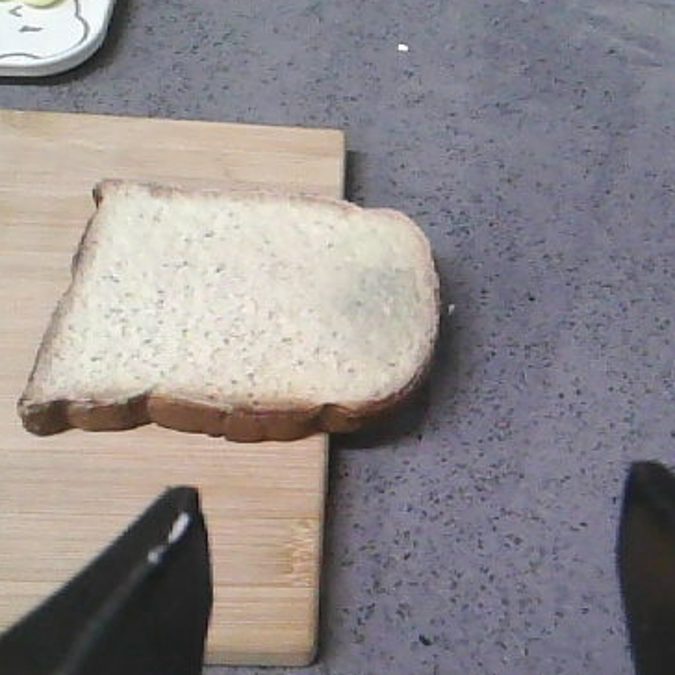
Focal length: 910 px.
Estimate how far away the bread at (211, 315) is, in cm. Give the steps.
Actual size ≈ 13.6 cm
Edges: (59, 305), (436, 331)
Apparent size = √((436 − 59)² + (331 − 305)²) = 378 px
Depth = focal length × actual size / apparent size = 910 × 13.6 / 378 = 32.7 cm
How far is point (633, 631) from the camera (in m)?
0.110
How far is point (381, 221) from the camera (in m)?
0.366
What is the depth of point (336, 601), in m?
0.300
